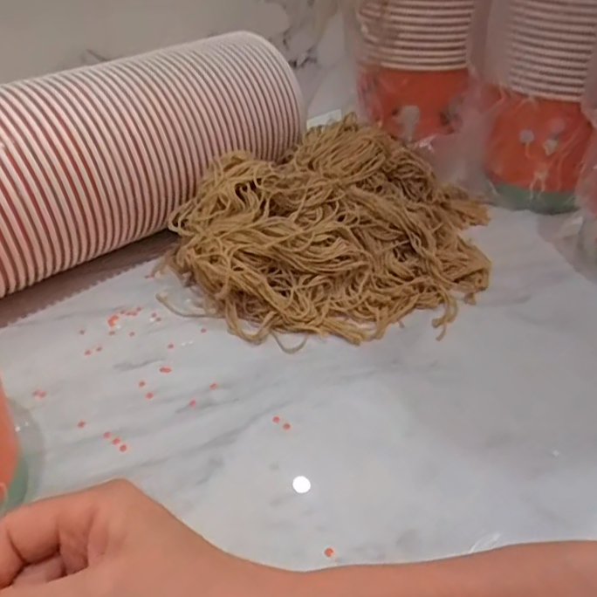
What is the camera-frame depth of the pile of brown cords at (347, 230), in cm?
54.1
